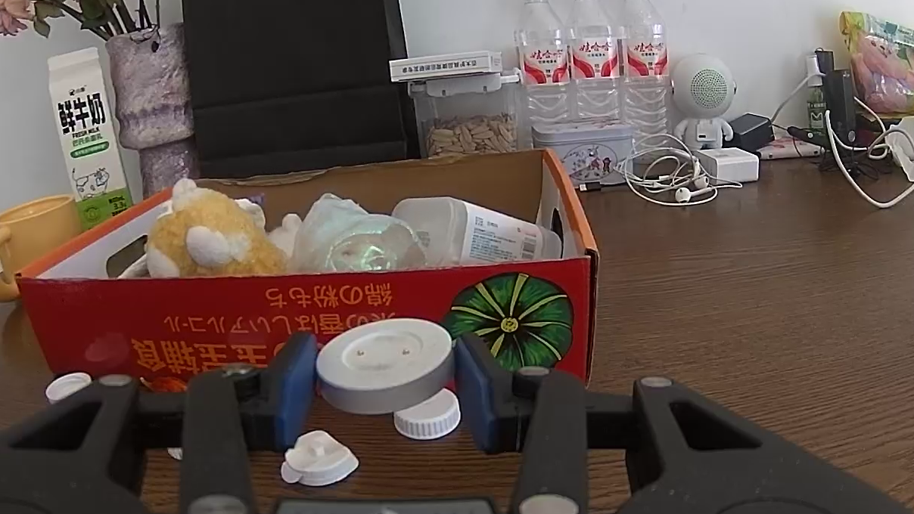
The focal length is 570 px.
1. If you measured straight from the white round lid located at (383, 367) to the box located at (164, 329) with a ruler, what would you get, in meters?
Somewhere around 0.188 m.
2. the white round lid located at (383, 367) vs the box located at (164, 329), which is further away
The box is the more distant one.
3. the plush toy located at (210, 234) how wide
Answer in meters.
The plush toy located at (210, 234): about 0.059 m.
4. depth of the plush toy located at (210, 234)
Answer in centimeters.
It's about 25.9 cm away.
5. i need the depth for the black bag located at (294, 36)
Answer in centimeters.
Around 59.7 cm.
